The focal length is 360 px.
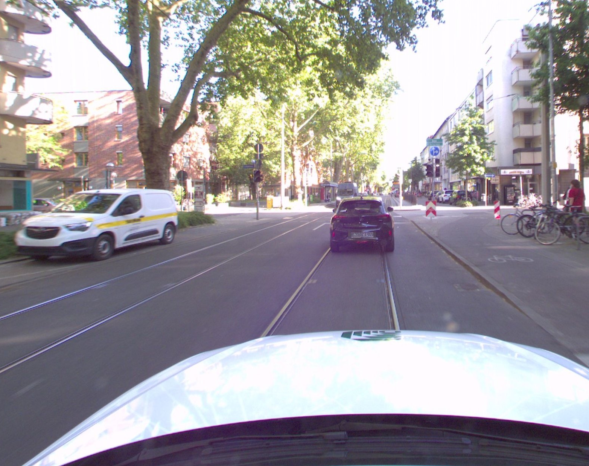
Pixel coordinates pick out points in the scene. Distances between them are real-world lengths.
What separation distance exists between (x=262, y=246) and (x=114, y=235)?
12.3 feet

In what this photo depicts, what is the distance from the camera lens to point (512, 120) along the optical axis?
3259cm

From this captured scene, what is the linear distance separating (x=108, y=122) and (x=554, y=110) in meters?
46.3

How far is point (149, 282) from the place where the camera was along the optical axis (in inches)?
287

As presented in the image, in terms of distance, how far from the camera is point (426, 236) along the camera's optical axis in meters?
12.1

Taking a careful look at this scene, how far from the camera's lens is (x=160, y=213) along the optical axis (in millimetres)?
12538

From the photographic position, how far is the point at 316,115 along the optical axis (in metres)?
20.6

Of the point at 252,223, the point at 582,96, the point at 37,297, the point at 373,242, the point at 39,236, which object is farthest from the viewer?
the point at 252,223

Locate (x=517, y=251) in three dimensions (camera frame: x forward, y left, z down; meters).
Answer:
(7.76, -5.21, 0.47)

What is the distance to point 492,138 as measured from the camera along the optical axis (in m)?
36.0

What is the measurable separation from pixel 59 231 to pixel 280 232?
24.1 ft

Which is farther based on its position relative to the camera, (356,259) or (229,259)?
(229,259)

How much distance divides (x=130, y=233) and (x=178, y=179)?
11.2m

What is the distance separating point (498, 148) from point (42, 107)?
36.7 meters

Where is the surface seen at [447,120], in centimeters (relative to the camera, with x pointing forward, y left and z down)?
(6248, -2870, -2053)

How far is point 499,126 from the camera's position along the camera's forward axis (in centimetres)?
3329

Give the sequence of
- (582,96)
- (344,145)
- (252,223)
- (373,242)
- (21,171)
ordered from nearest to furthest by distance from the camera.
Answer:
(373,242) → (582,96) → (252,223) → (21,171) → (344,145)

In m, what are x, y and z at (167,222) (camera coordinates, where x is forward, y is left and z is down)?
(13.04, 3.96, -0.40)

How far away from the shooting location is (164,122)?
15930 mm

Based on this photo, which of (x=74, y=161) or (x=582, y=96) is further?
(x=74, y=161)

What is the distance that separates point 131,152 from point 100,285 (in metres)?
42.6

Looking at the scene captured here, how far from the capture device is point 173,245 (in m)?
12.9

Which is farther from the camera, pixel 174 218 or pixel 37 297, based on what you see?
pixel 174 218
